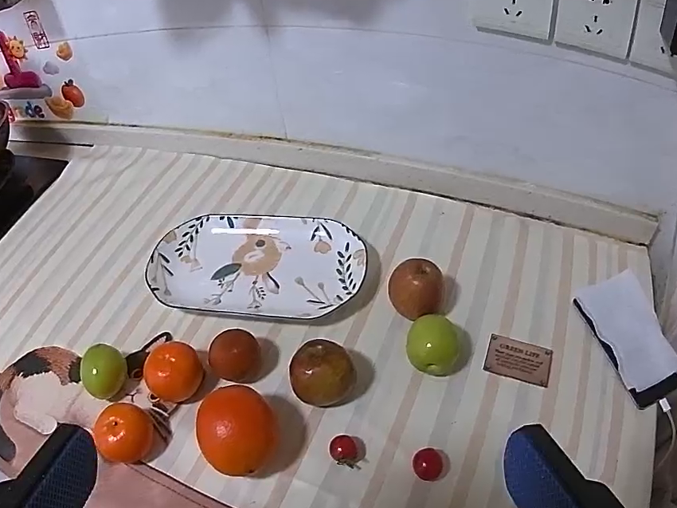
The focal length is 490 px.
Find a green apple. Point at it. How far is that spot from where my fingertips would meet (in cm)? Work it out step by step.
Where the fingertips would meet: at (304, 423), depth ≈ 12.9 cm
Green apple: at (433, 348), depth ≈ 47.1 cm
Ahead = object depth - fingertip depth = 47.1 - 12.9 = 34.2 cm
Right of the fingertips ≈ 13.0 cm
Down from the fingertips ≈ 2.4 cm
Straight-line distance = sqrt(ahead^2 + right^2 + down^2) = sqrt(34.2^2 + 13.0^2 + 2.4^2) = 36.7 cm
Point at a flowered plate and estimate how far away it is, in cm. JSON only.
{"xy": [296, 269], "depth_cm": 60.5}
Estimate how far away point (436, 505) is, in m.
0.411
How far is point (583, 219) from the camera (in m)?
0.587
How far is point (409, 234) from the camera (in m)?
0.631
